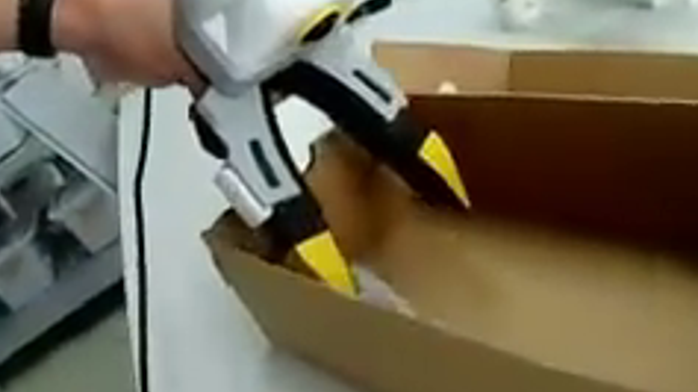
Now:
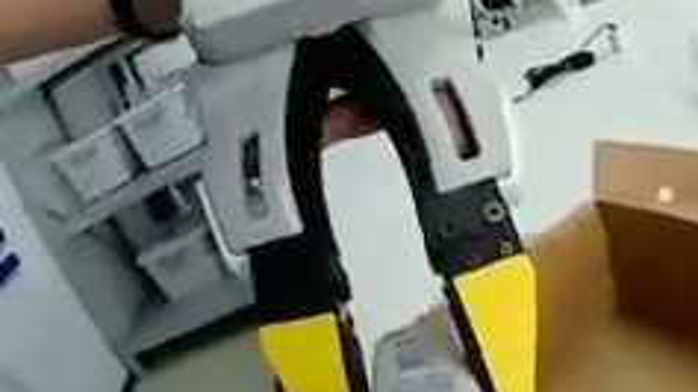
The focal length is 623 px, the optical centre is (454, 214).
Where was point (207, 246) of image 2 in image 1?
[41, 247]
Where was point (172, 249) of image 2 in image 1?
[5, 256]
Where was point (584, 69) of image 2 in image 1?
[381, 10]
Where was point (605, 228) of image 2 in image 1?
hidden
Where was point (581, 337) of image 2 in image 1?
[382, 228]
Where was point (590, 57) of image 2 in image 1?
out of view
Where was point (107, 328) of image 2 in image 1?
out of view
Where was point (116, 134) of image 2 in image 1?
out of view
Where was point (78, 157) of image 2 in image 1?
out of view
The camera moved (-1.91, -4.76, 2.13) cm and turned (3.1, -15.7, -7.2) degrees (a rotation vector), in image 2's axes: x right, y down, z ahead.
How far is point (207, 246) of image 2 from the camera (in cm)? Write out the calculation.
Same point in image 1: (41, 247)
Lens distortion: too large to triangulate
Depth: about 238.0 cm
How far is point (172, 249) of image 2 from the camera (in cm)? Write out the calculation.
Same point in image 1: (5, 256)
Lens distortion: too large to triangulate
Depth: about 234.3 cm
